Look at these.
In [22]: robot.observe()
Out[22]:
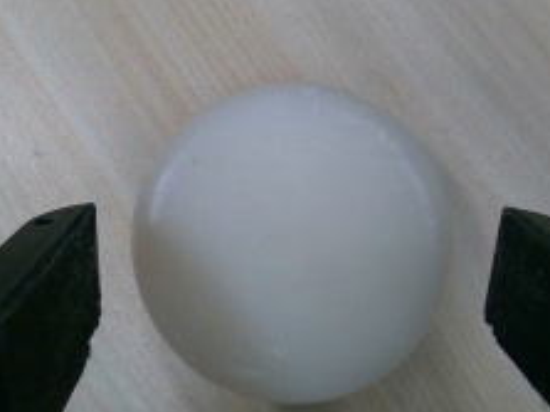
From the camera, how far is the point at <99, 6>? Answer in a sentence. The camera is separated from the point at <99, 6> by 13.9 cm.
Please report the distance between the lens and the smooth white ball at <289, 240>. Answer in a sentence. In camera coordinates, the smooth white ball at <289, 240> has a depth of 10.5 cm.
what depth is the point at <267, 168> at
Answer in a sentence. The camera sees the point at <267, 168> at a depth of 10.5 cm.
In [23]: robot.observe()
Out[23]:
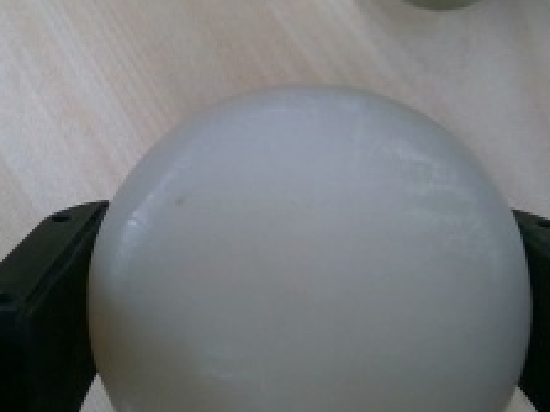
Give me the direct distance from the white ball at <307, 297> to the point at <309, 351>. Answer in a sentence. Going straight from the white ball at <307, 297> to the point at <309, 351> covers 0.8 cm.
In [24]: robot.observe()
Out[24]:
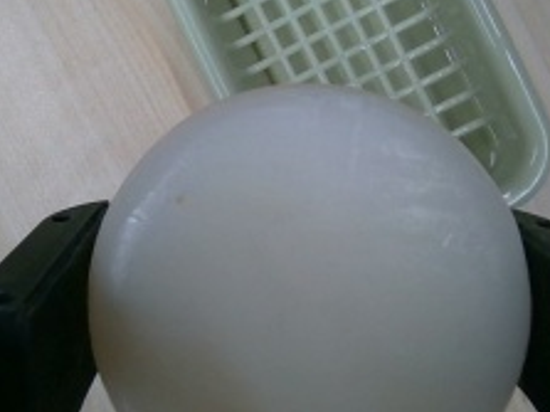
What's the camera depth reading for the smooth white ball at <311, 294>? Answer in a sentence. Along the camera's viewing axis, the smooth white ball at <311, 294> is 7.2 cm out.
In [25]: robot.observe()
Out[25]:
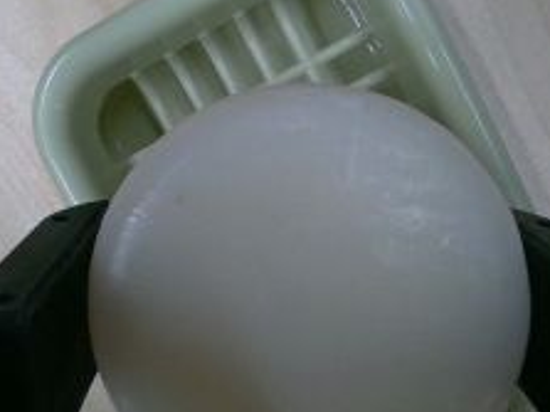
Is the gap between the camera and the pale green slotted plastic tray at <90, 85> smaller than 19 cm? yes
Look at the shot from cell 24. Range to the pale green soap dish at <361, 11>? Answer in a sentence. Relative to the camera, the pale green soap dish at <361, 11> sits at a depth of 17.5 cm.
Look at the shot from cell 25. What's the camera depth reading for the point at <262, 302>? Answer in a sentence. The estimated depth of the point at <262, 302> from the camera is 7.2 cm.
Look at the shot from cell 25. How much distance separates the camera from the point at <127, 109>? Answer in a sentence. The depth of the point at <127, 109> is 12.5 cm.
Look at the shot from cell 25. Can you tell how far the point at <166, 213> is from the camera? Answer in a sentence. The distance between the camera and the point at <166, 213> comes out to 7.2 cm.
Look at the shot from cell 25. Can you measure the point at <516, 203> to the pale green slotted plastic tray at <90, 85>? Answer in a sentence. Going straight from the point at <516, 203> to the pale green slotted plastic tray at <90, 85> covers 8.5 cm.
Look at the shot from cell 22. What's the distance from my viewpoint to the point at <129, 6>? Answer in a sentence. The camera sees the point at <129, 6> at a depth of 14.0 cm.
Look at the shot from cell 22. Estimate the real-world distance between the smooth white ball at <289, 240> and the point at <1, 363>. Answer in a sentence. The 3D distance between the smooth white ball at <289, 240> and the point at <1, 363> comes to 5.7 cm.
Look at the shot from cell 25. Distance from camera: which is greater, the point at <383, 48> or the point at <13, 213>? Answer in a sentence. As for the point at <383, 48> and the point at <13, 213>, the farther away is the point at <13, 213>.
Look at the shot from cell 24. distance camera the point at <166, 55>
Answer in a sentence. The point at <166, 55> lies at roughly 19.2 cm from the camera.
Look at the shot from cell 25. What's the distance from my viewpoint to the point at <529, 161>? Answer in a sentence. The point at <529, 161> lies at roughly 14.0 cm from the camera.
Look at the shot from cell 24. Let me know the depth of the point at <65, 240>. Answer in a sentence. From the look of it, the point at <65, 240> is 7.9 cm from the camera.
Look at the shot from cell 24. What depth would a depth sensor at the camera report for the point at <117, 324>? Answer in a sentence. Measured from the camera, the point at <117, 324> is 7.6 cm away.
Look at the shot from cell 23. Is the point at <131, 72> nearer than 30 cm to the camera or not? yes
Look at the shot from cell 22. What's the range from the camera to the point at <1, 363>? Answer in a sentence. The estimated depth of the point at <1, 363> from the camera is 6.2 cm.
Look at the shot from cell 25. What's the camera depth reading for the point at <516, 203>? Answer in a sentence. The camera is separated from the point at <516, 203> by 9.7 cm.
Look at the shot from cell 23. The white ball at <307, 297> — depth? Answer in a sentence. The camera sees the white ball at <307, 297> at a depth of 7.2 cm.
